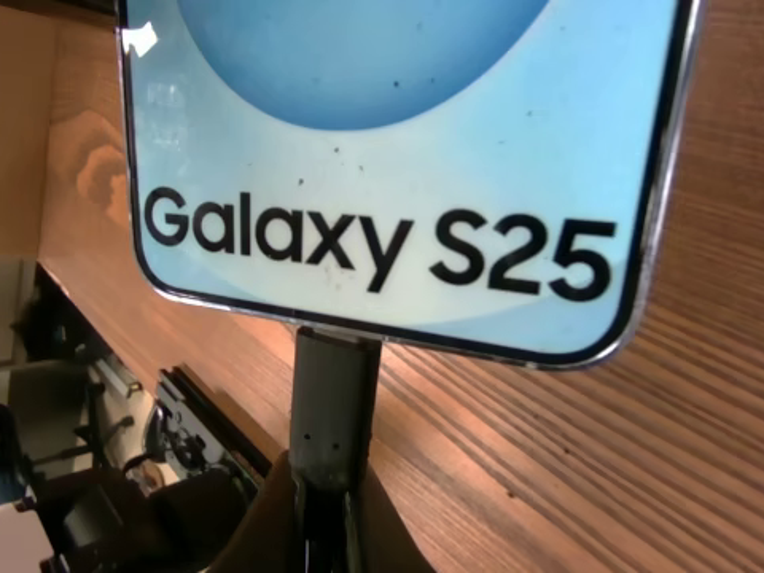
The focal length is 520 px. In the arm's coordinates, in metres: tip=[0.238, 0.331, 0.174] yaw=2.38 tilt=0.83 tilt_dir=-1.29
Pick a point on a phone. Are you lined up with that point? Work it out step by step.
Phone: at (401, 153)
Spot straight below the gripper: (608, 351)
Gap right in the image ≈ 0.030 m, after correcting for the viewing angle (in raw pixels, the point is left of the landing spot)
Gap up in the image ≈ 0.052 m
Image right, in the arm's axes = (cos(yaw), sin(yaw)) = (cos(2.38), sin(2.38)) = (-0.724, 0.690)
Image up, in the arm's axes = (-sin(yaw), cos(yaw)) = (-0.690, -0.724)
Move = gap right × image right + gap up × image up = 0.030 × (-0.724, 0.690) + 0.052 × (-0.690, -0.724) = (-0.058, -0.017) m
Goal = tip + move = (0.238, 0.331) + (-0.058, -0.017) = (0.180, 0.314) m
Length of the move = √((-0.058)² + (-0.017)²) = 0.060 m
Lined up (within 0.02 m)? 0.060 ≥ 0.02, so no
